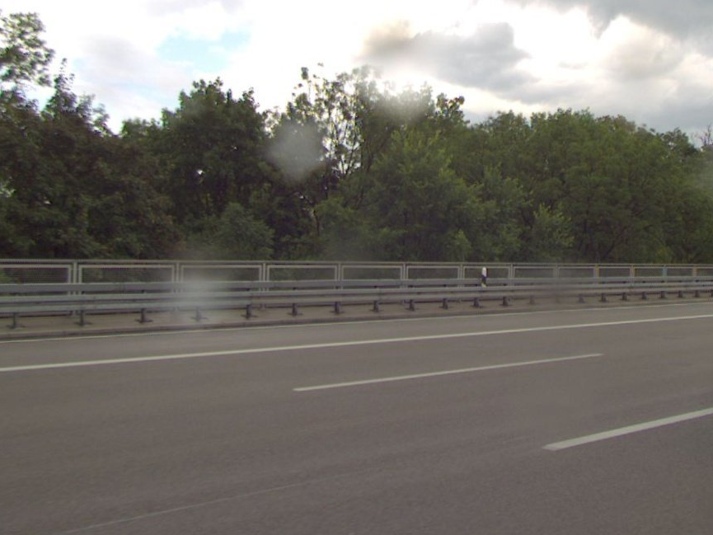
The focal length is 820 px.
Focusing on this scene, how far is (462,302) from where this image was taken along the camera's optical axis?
24.9m

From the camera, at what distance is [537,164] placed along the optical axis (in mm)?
49071

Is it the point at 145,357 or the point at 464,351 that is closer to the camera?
the point at 145,357

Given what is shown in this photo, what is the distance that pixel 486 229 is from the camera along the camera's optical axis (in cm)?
3564

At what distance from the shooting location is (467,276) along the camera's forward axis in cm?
2932

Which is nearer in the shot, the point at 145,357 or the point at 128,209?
the point at 145,357

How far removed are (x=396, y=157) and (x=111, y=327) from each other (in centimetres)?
1836

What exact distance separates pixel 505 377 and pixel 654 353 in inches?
156

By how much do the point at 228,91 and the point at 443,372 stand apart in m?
41.3

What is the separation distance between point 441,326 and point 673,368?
25.0ft

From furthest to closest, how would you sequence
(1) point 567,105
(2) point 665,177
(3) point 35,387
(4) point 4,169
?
(1) point 567,105 > (2) point 665,177 > (4) point 4,169 > (3) point 35,387

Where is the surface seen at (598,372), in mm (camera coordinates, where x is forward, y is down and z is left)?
(10743, 1340, -3226)

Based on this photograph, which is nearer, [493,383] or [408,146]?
[493,383]

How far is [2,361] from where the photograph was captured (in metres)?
11.9

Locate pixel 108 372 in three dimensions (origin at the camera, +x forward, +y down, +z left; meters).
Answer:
(10.76, 1.30, 3.21)

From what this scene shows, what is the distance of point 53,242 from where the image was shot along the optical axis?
956 inches

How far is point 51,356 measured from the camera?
12365 millimetres

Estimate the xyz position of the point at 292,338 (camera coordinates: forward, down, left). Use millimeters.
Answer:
(15252, 1263, 1184)

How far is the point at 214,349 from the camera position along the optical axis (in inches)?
527

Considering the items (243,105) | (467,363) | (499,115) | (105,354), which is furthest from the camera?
(243,105)

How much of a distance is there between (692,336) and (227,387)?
10.4 metres

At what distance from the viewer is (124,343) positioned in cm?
1442

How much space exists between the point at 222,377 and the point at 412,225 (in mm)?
21577
